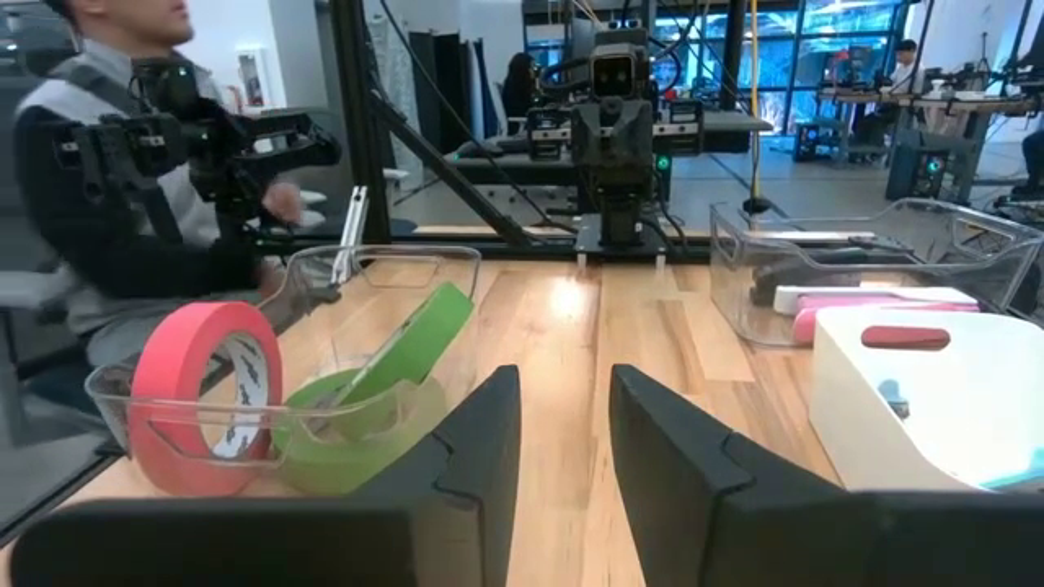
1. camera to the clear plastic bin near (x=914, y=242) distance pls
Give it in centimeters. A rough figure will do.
roughly 69 cm
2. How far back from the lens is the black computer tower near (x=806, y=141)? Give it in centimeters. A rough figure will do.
roughly 455 cm
